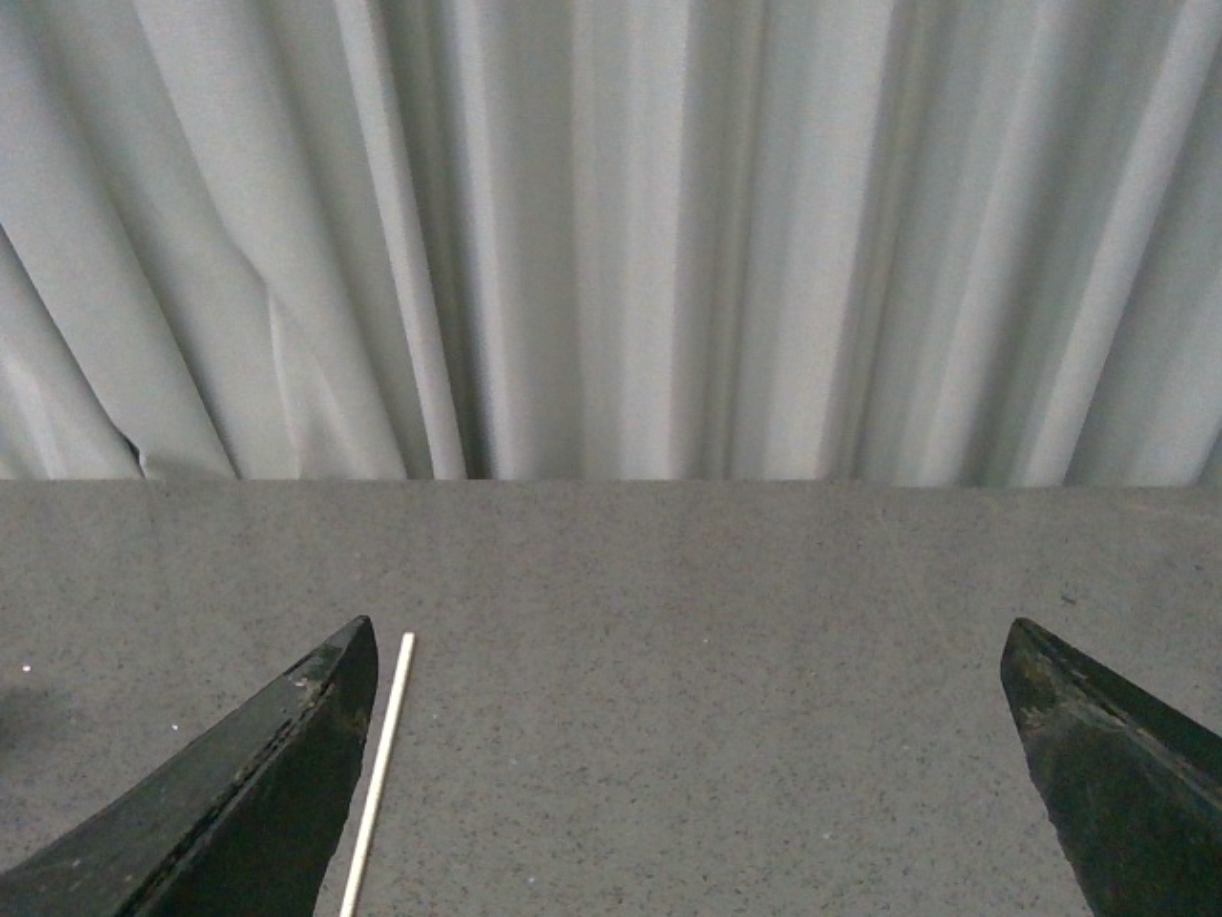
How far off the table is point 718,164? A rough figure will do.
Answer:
262 millimetres
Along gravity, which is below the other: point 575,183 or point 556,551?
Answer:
point 556,551
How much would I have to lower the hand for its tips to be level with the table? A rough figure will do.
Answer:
285 millimetres
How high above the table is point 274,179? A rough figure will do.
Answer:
264 millimetres
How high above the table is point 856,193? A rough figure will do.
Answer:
248 millimetres
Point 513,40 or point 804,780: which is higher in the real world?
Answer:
point 513,40
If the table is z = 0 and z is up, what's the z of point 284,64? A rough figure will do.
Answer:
334 millimetres
